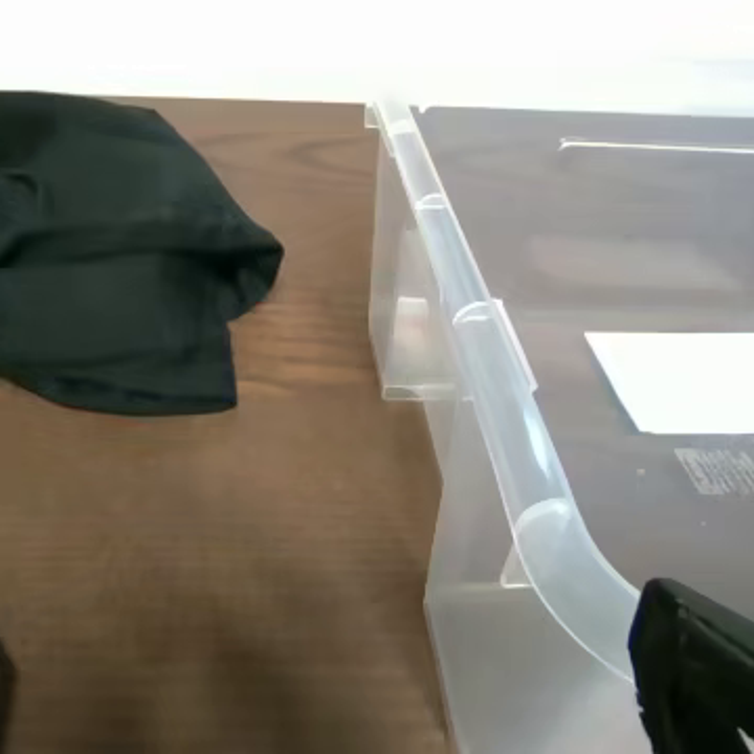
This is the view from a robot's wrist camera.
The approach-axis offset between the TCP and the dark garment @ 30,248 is two hundred thirty millimetres.
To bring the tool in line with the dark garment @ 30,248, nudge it left.
